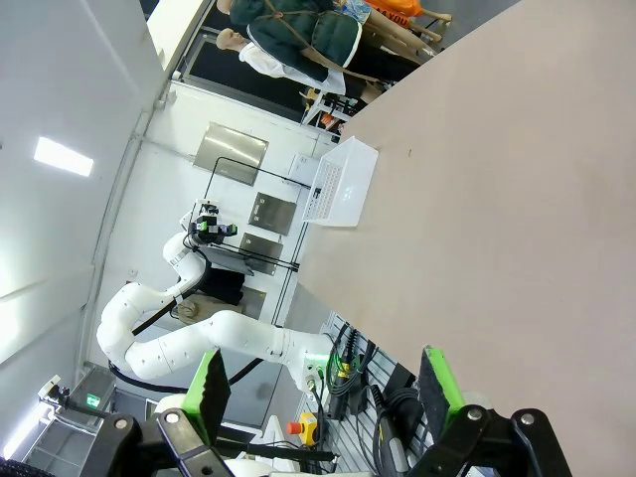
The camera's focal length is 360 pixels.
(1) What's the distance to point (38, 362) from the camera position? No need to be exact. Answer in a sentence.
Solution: Point (38, 362) sits 2.6 meters from the camera.
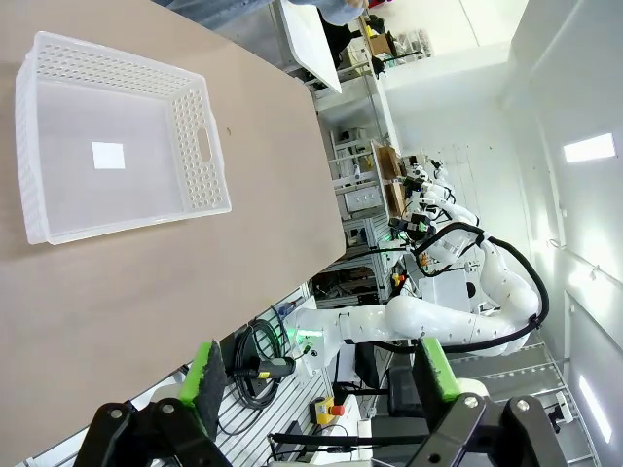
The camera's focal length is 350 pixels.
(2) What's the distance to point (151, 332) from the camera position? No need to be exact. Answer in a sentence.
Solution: Point (151, 332) sits 0.4 meters from the camera.
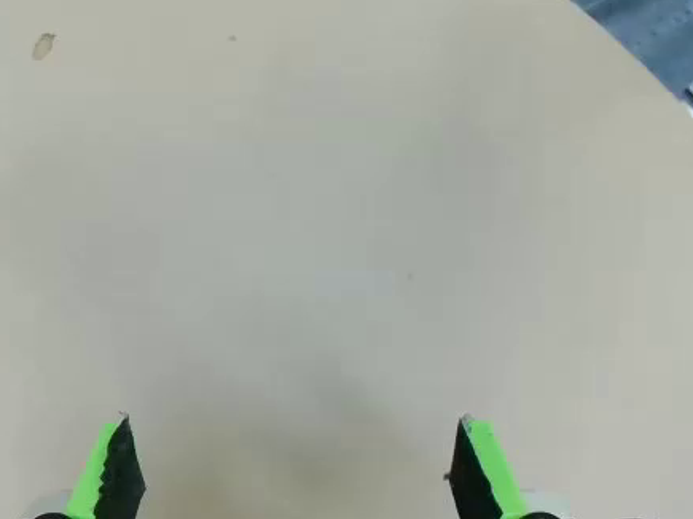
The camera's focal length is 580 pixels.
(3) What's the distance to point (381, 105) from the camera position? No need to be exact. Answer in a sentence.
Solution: Point (381, 105) sits 0.3 meters from the camera.
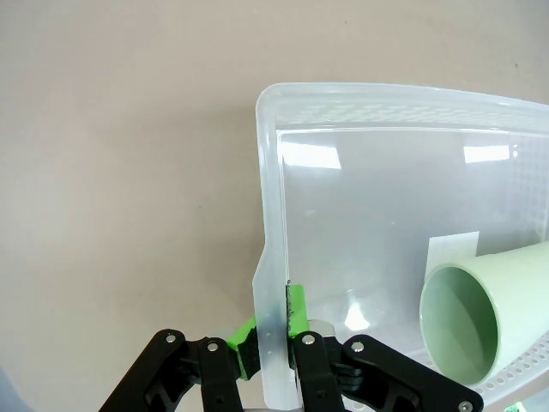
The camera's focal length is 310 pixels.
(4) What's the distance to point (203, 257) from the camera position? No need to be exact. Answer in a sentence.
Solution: Point (203, 257) sits 0.2 meters from the camera.
